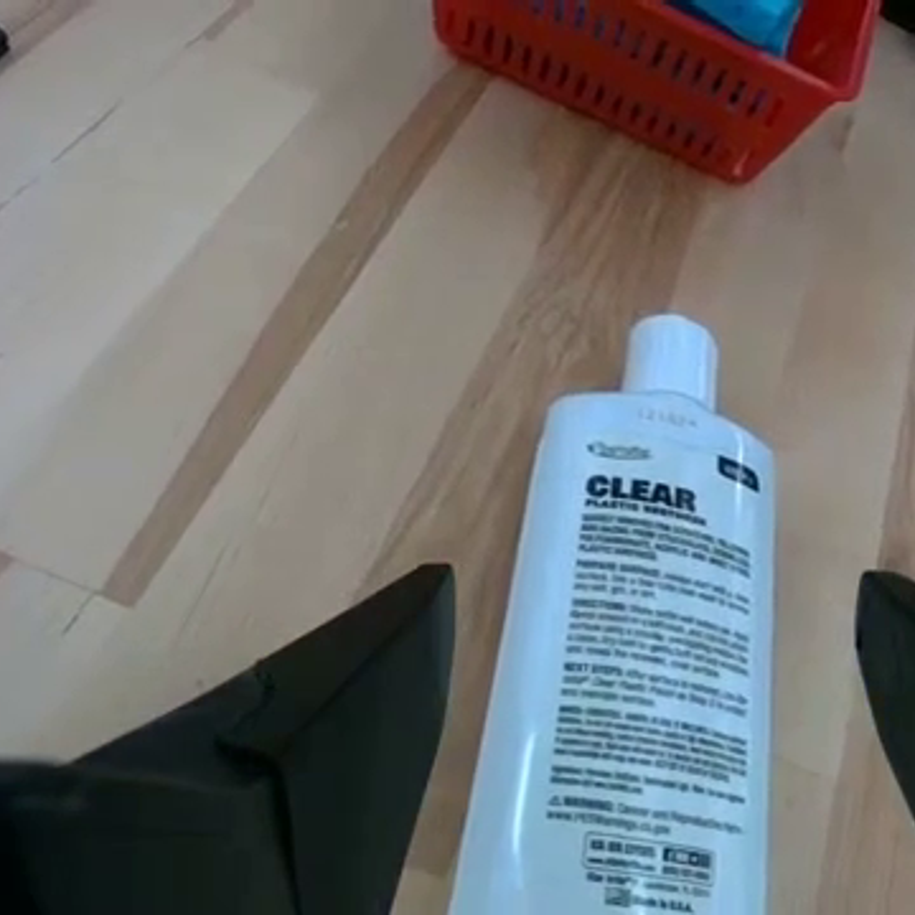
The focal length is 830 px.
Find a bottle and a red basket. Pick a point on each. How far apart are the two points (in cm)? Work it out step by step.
Bottle: pixel (616, 814), depth ≈ 16.9 cm
Red basket: pixel (621, 59), depth ≈ 27.4 cm
Gap across the image ≈ 20.6 cm
Depth gap = 27.4 - 16.9 = 10.5 cm
Distance = √(gap across the image² + depth gap²) = √(20.6² + 10.5²) = 23.1 cm
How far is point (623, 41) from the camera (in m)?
0.267
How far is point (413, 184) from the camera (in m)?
0.267
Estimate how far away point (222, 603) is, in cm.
19.4
